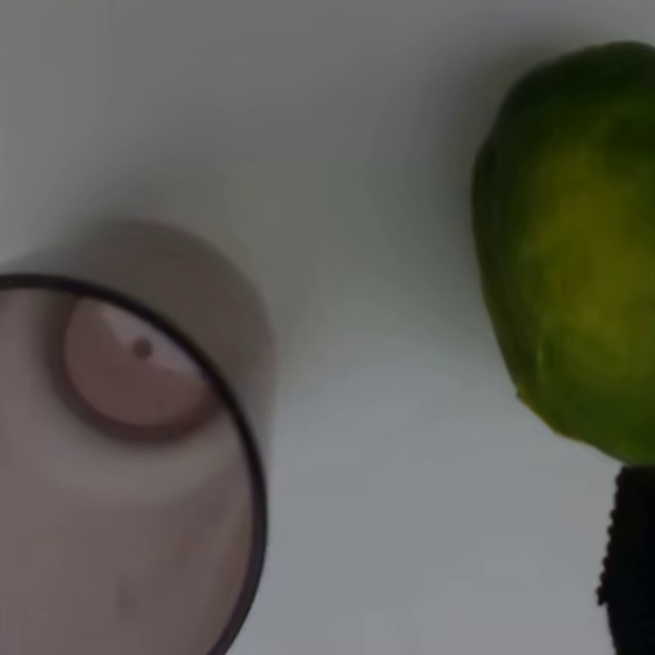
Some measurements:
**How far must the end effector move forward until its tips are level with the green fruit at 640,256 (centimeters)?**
Close to 5.4 cm.

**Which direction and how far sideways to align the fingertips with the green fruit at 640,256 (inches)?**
It comes to 2.3 in right.

